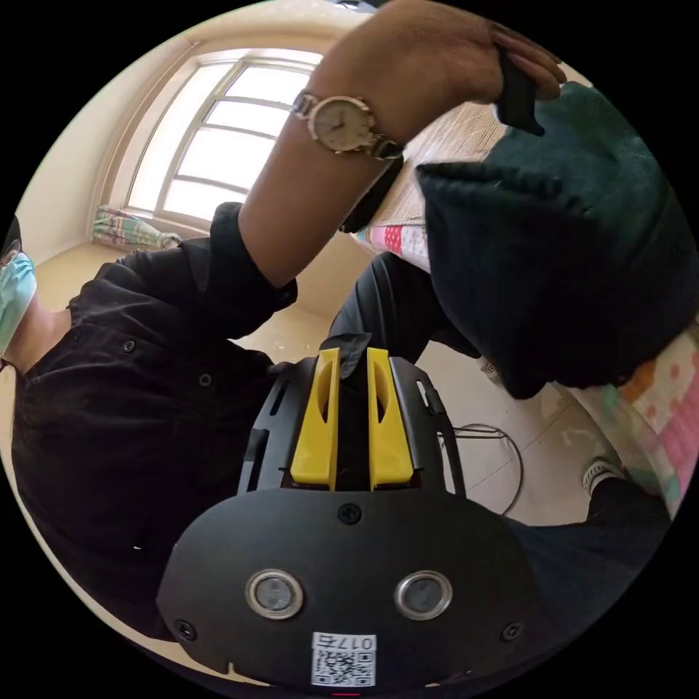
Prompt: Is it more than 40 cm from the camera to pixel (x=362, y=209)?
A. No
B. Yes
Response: B. Yes

